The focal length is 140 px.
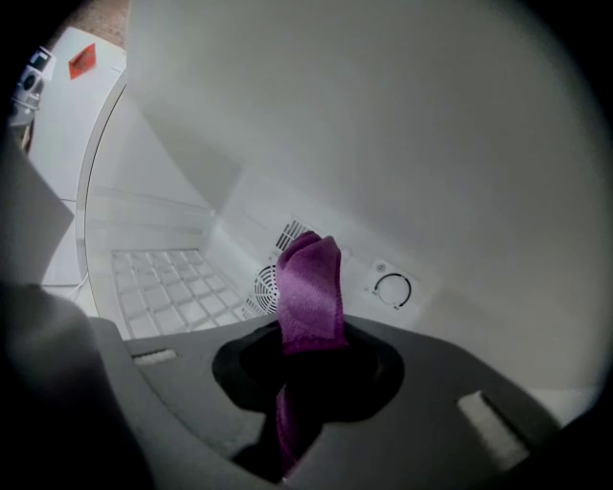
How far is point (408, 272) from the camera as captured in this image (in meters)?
0.147

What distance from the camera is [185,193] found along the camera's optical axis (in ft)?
0.544

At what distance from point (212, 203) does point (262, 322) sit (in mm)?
217

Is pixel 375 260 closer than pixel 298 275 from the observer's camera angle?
No

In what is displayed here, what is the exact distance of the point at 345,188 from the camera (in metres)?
0.174

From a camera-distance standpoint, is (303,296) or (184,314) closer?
(303,296)

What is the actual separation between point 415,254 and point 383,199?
0.074 m

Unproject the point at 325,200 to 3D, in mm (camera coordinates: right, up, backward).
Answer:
(21, 55, -182)

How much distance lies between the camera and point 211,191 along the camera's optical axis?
0.655 ft

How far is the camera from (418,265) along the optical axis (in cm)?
14.4

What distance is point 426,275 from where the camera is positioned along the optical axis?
0.458 ft

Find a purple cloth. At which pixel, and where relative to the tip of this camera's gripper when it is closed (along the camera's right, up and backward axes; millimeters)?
(309,286), offset (8, 25, 16)

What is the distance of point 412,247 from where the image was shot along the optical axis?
0.147 meters

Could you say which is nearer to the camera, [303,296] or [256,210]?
[303,296]

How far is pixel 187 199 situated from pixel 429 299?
34.8 centimetres

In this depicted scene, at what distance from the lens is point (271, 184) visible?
204 mm

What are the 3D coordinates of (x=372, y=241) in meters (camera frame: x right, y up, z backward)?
(0.074, 0.002, -0.162)

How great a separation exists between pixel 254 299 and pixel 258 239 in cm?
9.1
